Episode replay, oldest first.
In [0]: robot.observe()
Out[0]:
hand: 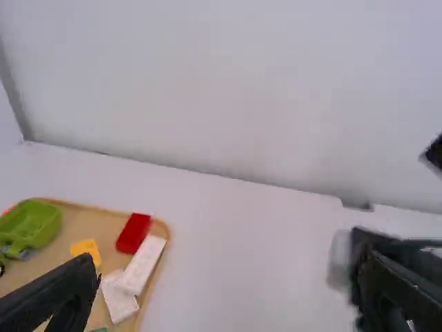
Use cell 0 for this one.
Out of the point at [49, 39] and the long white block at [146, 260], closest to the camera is the long white block at [146, 260].
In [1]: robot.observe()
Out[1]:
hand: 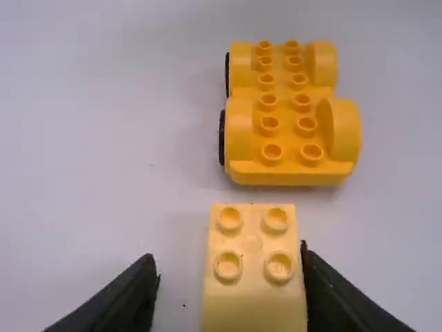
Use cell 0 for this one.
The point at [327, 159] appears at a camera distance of 56.1 cm.
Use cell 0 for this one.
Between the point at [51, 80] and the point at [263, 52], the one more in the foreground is the point at [263, 52].
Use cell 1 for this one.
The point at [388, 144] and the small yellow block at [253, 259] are 10.3 cm apart.
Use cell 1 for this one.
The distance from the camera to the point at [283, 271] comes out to 8.7 cm.
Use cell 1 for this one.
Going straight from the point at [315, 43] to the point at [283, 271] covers 11.9 cm.
